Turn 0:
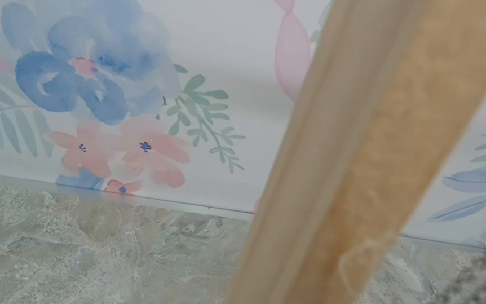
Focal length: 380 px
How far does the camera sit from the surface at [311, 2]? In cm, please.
About 32.4 cm from the camera.

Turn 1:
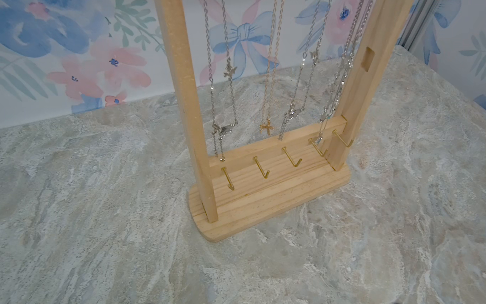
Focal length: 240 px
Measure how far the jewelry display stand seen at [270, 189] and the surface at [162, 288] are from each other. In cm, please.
The distance is about 17.8 cm.

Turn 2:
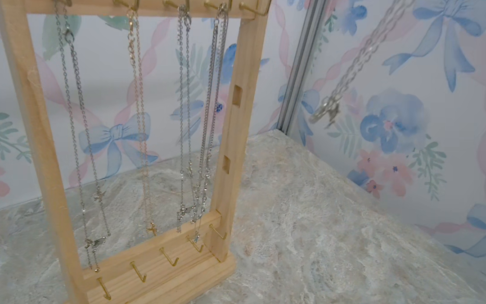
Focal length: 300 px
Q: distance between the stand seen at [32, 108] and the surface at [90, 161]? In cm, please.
Estimated: 39.9 cm.

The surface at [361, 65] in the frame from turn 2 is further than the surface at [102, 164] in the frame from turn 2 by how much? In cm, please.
14.4 cm behind.

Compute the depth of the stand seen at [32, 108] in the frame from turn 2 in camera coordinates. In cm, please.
Roughly 21.3 cm.

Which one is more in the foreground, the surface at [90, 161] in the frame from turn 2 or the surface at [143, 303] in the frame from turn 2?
The surface at [143, 303] in the frame from turn 2 is nearer the lens.

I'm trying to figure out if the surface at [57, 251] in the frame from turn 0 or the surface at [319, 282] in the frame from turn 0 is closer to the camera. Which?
The closer one is the surface at [319, 282] in the frame from turn 0.

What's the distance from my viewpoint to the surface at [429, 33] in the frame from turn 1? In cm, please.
I'd estimate 62.0 cm.

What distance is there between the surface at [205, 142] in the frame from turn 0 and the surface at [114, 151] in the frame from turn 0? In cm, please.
They're about 10.1 cm apart.

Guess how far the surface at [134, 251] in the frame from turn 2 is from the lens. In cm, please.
It's roughly 35.4 cm from the lens.

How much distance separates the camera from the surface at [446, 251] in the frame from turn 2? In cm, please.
Its depth is about 60.5 cm.

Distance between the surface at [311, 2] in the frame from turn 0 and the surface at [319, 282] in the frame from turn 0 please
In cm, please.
About 30.6 cm.

